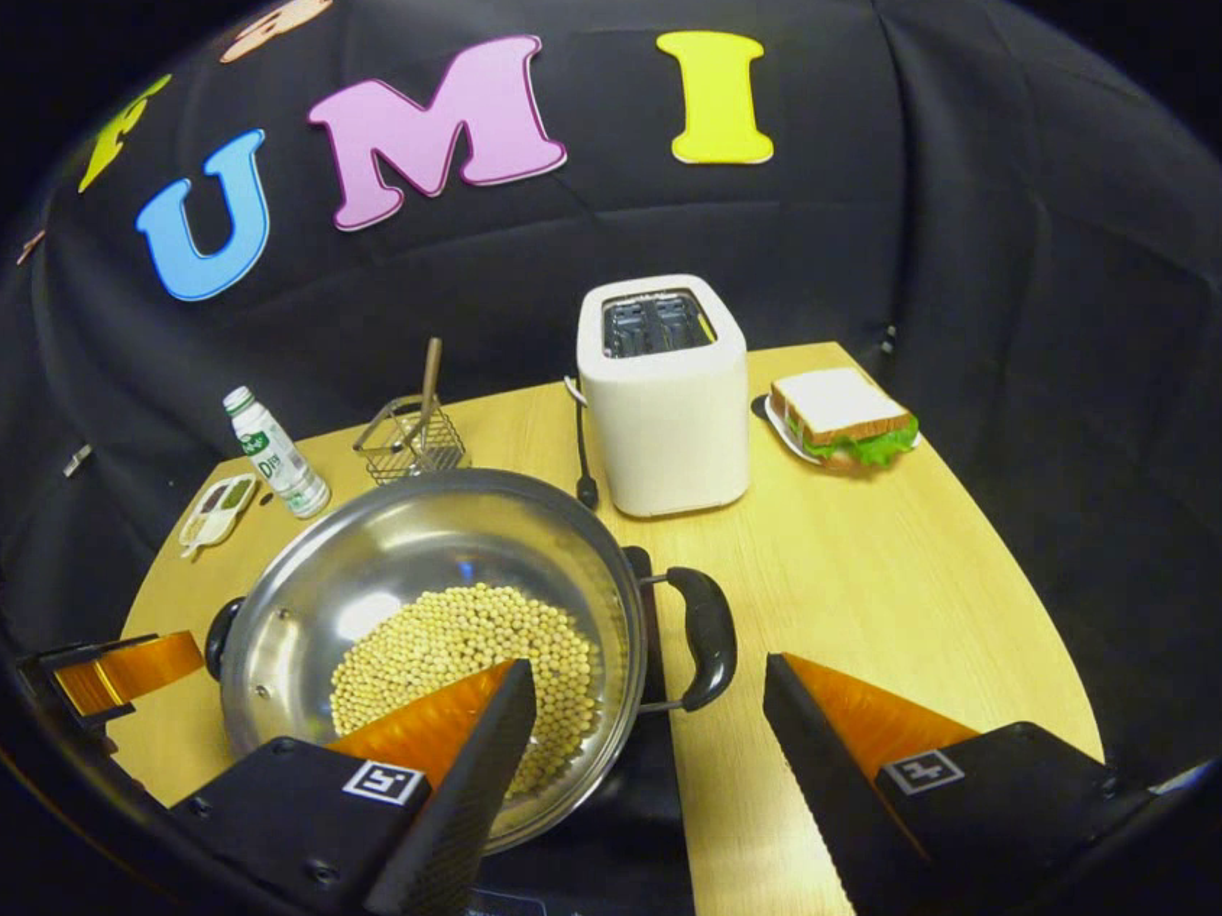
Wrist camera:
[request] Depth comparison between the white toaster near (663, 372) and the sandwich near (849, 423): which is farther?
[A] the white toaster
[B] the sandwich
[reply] [B] the sandwich
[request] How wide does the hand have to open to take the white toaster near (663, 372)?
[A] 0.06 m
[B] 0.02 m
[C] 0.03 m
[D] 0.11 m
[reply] [D] 0.11 m
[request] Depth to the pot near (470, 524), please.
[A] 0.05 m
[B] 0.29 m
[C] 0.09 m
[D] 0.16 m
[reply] [B] 0.29 m
